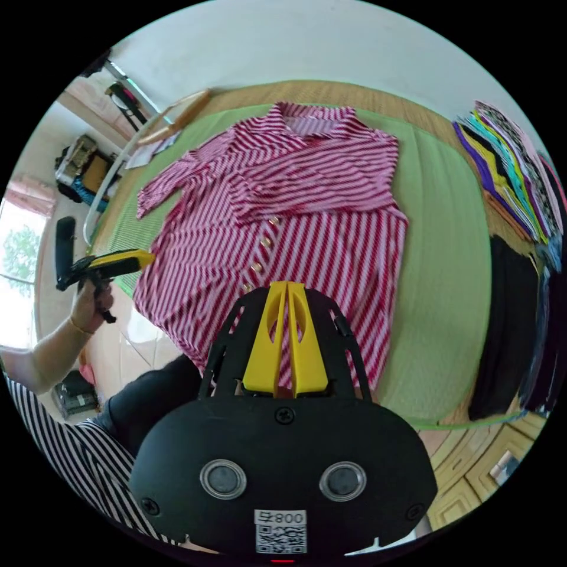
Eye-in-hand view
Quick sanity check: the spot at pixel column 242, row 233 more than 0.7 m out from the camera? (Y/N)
N.
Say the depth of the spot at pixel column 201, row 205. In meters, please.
Roughly 0.374 m.
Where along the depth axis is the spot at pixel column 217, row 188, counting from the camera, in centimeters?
I'd estimate 36.7 cm.
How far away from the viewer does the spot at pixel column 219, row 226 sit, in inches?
That's 13.7 in.
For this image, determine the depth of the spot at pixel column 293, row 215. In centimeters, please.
Looks like 30.8 cm.
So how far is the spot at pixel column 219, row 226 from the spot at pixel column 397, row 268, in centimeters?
It comes to 37.3 cm.
